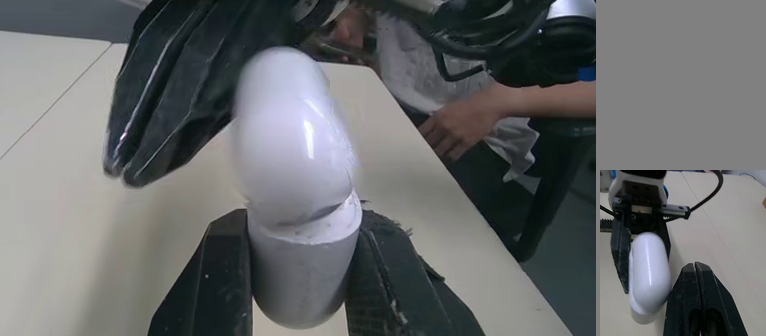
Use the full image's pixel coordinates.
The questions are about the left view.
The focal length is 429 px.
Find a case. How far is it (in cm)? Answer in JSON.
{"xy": [295, 197], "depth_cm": 6.6}
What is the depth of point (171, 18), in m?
0.100
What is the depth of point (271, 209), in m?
0.068
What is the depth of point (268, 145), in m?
0.065
